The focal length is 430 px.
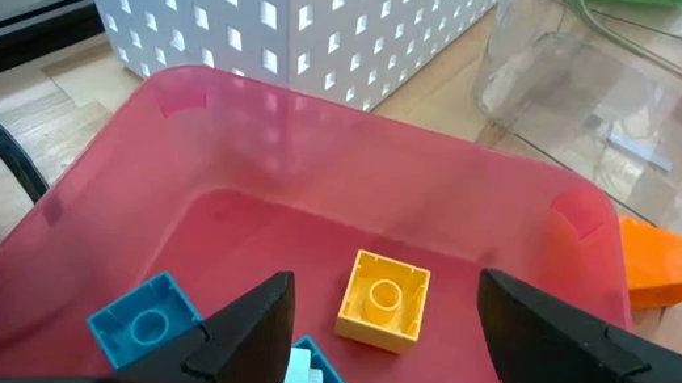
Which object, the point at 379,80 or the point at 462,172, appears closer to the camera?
the point at 462,172

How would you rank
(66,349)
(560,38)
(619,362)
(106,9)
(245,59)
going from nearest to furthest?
1. (619,362)
2. (66,349)
3. (245,59)
4. (560,38)
5. (106,9)

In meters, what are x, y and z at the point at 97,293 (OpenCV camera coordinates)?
(-0.097, 0.041, 0.169)

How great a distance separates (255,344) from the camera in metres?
0.07

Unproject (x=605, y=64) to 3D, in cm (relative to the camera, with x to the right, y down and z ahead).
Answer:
(13.0, -6.2, 20.7)

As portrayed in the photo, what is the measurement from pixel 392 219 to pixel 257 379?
14.1 cm

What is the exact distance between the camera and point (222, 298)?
0.611ft

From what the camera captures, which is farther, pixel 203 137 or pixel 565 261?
pixel 203 137

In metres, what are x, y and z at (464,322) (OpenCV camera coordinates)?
(0.057, 0.060, 0.191)

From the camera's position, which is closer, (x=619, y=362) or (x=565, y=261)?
(x=619, y=362)

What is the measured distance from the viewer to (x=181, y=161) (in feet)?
0.66

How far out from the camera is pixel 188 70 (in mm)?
175

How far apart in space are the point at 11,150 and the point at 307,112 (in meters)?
0.16

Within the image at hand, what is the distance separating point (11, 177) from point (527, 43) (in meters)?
0.28

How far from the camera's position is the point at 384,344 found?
171 millimetres

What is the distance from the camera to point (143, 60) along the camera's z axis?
0.801 feet

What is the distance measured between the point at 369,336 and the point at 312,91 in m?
0.11

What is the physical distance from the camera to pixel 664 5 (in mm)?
395

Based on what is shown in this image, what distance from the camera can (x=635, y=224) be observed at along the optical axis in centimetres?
19.8

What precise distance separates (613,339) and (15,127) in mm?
280

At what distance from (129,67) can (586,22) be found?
0.820 ft

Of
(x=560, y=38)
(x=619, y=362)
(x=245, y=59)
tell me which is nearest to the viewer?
(x=619, y=362)

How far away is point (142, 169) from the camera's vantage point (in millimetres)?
178
